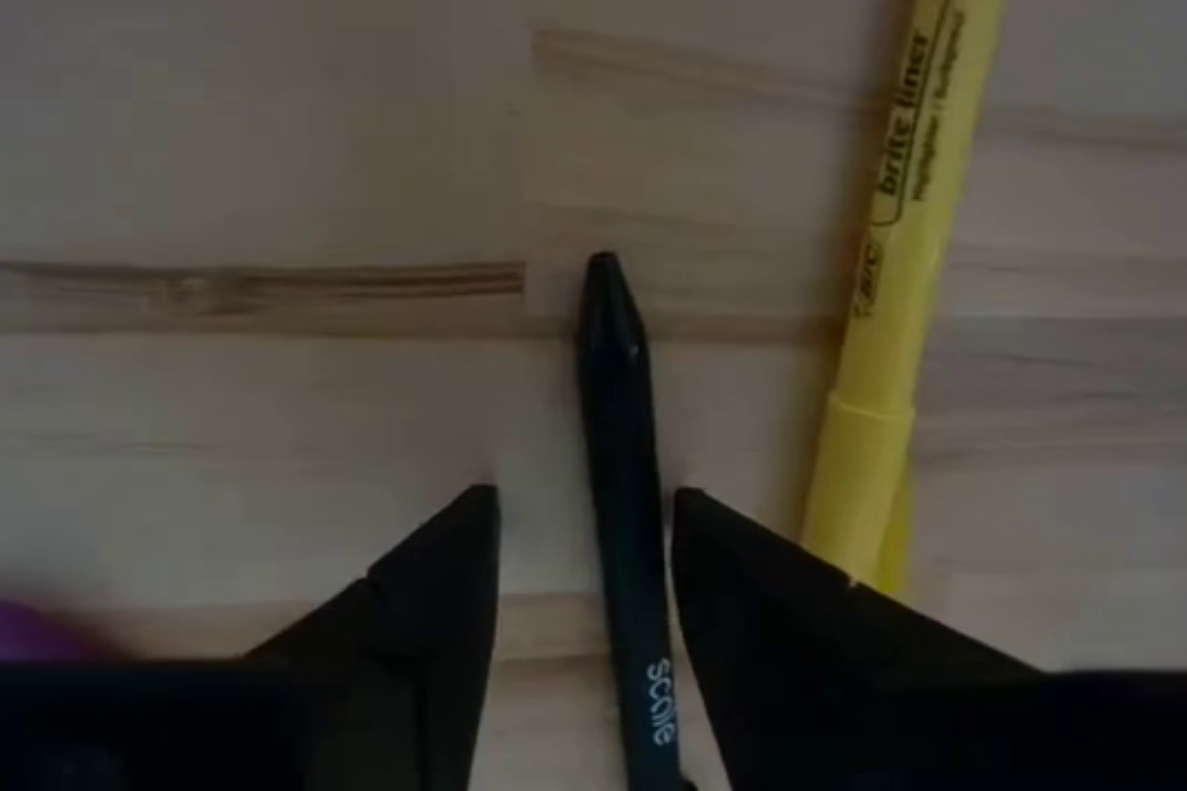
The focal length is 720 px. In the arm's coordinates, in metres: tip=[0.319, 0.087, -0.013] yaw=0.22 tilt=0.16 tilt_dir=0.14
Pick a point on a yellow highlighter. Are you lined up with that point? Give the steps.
Yellow highlighter: at (860, 499)
Going straight down, the gripper lands at: (593, 523)
Gap right in the picture ≈ 0.036 m
Gap up in the picture ≈ 0.007 m
Picture right, in the arm's axes = (cos(yaw), sin(yaw)) = (cos(0.22), sin(0.22)) = (0.976, 0.218)
Picture up, in the arm's axes = (-sin(yaw), cos(yaw)) = (-0.218, 0.976)
Move = gap right × picture right + gap up × picture up = 0.036 × (0.976, 0.218) + 0.007 × (-0.218, 0.976) = (0.034, 0.015) m
New position = tip + move = (0.319, 0.087) + (0.034, 0.015) = (0.353, 0.102) m
Length of the move = √(0.034² + 0.015²) = 0.037 m
Lined up (within 0.02 m)? 0.037 ≥ 0.02, so no
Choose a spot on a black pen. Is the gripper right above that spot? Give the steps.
Black pen: at (614, 357)
Going straight down, the gripper lands at: (593, 523)
Gap right in the picture ≈ 0.000 m
Gap up in the picture ≈ 0.029 m
Picture right, in the arm's axes = (cos(yaw), sin(yaw)) = (cos(0.22), sin(0.22)) = (0.976, 0.218)
Picture up, in the arm's axes = (-sin(yaw), cos(yaw)) = (-0.218, 0.976)
Move = gap right × picture right + gap up × picture up = 0.000 × (0.976, 0.218) + 0.029 × (-0.218, 0.976) = (-0.006, 0.028) m
New position = tip + move = (0.319, 0.087) + (-0.006, 0.028) = (0.313, 0.115) m
Length of the move = √((-0.006)² + 0.028²) = 0.029 m
Lined up (within 0.02 m)? 0.029 ≥ 0.02, so no
